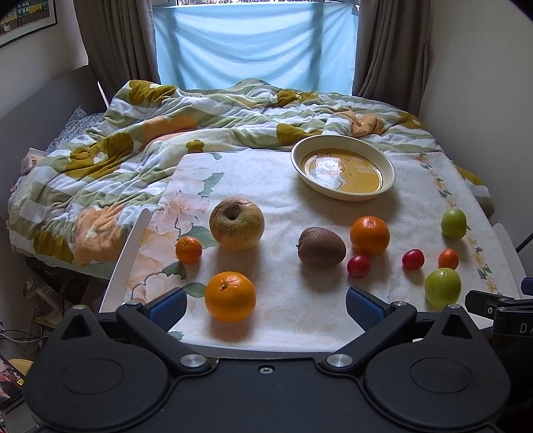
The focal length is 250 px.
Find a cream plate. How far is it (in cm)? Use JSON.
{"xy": [343, 167], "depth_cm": 44.8}
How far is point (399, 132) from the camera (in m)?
0.925
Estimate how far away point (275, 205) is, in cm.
39.0
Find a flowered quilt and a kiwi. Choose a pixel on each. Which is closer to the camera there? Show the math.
Flowered quilt: pixel (75, 211), depth ≈ 65.3 cm
Kiwi: pixel (320, 247), depth ≈ 29.2 cm
Compare the depths: 29.2 < 65.3
Answer: kiwi
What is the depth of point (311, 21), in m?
1.073
